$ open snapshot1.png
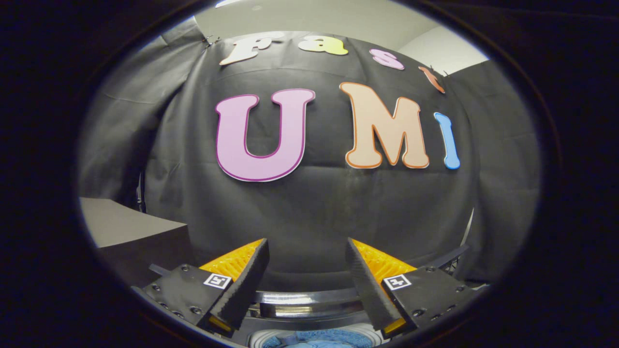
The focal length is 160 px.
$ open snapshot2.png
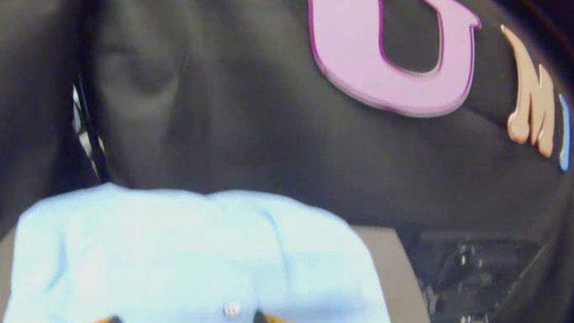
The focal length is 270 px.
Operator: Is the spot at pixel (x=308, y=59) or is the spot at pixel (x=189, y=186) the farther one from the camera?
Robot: That's the spot at pixel (x=189, y=186).
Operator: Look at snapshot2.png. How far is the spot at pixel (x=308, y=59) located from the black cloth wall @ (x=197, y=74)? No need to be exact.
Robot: Best guess: 16 cm.
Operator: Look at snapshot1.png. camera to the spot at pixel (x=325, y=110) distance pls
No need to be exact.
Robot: The spot at pixel (x=325, y=110) sits about 41 cm away.
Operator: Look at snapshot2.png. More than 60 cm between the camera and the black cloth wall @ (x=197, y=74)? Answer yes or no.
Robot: No.
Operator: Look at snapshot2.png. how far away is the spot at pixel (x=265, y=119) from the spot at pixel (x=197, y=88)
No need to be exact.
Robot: Close to 11 cm.
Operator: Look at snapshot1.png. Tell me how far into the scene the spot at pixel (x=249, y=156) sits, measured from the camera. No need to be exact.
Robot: The camera is 39 cm from the spot at pixel (x=249, y=156).
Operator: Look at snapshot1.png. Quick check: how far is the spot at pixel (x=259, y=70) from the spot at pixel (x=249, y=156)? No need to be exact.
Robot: That's roughly 38 cm.
